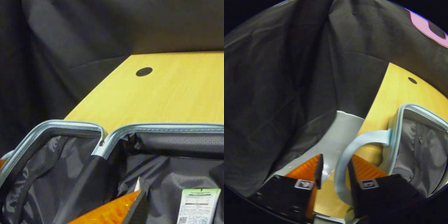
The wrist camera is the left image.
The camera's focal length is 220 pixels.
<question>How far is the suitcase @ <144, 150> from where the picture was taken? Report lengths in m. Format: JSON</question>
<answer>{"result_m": 0.392}</answer>
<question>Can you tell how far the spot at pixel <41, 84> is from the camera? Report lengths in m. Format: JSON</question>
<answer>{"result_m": 0.937}</answer>
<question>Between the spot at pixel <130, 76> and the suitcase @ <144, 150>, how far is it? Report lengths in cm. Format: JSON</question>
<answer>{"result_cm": 36.7}</answer>
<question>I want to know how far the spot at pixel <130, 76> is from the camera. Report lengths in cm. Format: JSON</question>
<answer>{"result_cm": 69.1}</answer>
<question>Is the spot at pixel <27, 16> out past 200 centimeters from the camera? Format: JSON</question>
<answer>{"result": false}</answer>
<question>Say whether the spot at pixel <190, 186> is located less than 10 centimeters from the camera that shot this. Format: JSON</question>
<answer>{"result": false}</answer>
